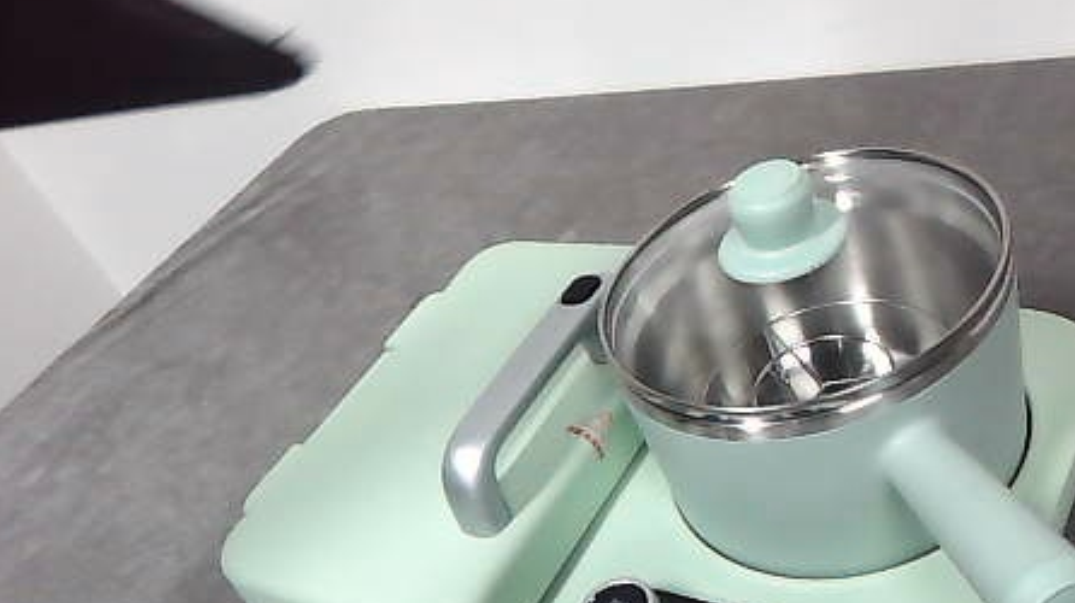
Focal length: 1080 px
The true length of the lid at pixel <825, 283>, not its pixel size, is 15.3 cm.
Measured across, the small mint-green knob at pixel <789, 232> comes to 4.2 cm.
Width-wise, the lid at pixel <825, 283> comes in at 9.7 cm.
